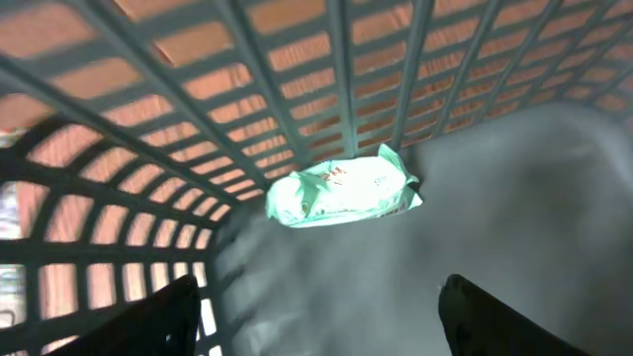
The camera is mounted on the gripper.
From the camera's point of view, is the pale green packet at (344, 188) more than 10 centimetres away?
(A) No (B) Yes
B

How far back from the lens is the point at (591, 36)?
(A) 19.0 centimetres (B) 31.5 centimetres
A

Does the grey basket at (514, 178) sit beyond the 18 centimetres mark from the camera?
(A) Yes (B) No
A

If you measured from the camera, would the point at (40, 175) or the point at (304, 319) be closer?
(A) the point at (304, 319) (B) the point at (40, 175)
B

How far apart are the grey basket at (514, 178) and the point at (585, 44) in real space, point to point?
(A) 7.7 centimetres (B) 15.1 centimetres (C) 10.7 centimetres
C

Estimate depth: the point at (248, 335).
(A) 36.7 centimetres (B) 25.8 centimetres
B

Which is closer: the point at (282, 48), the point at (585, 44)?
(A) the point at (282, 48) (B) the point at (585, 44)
A

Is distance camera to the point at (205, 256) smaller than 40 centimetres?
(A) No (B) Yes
B

